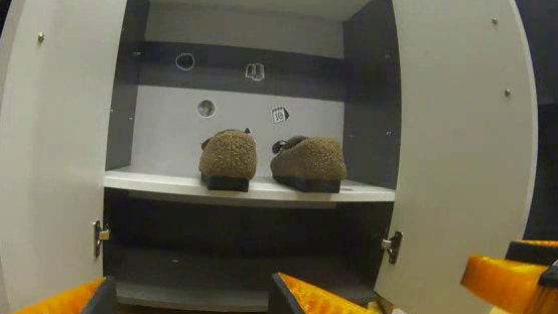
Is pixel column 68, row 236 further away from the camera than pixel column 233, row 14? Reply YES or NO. NO.
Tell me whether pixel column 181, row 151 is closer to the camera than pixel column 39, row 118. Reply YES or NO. NO.
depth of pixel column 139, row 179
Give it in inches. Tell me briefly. Roughly 17.9 in.
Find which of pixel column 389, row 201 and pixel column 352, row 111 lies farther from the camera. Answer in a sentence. Pixel column 352, row 111 is further away.
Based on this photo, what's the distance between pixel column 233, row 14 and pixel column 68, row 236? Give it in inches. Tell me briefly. 25.7 in or so.
